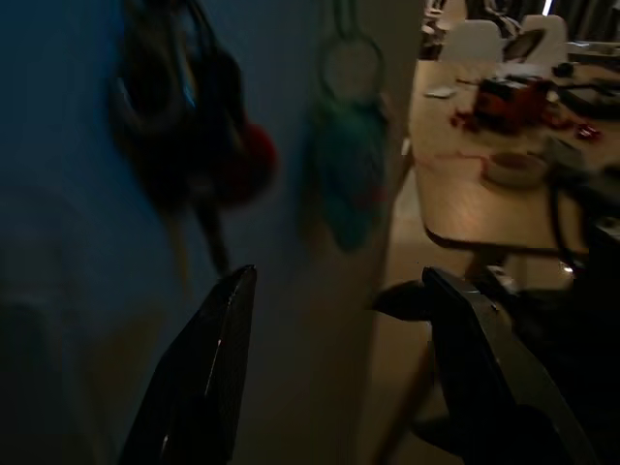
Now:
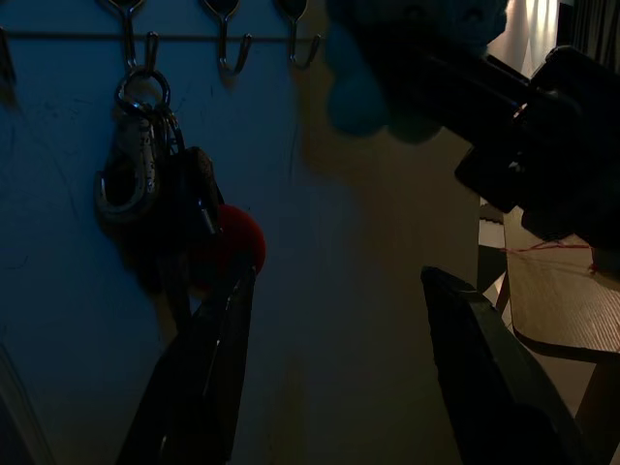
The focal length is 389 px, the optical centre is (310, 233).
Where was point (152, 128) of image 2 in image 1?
moved
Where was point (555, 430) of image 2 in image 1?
on the gripper
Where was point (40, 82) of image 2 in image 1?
out of view
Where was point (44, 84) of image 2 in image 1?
out of view
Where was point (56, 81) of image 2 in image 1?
out of view
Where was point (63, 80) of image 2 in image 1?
out of view
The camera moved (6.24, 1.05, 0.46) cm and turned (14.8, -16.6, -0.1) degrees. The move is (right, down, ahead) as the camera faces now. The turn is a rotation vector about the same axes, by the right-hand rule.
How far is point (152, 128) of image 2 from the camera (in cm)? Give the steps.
In image 1: it moved, so can't triangulate
Estimated depth: about 13.6 cm
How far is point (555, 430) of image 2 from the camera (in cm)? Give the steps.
In image 1: it moves with the camera, so can't triangulate
Estimated depth: about 6.0 cm
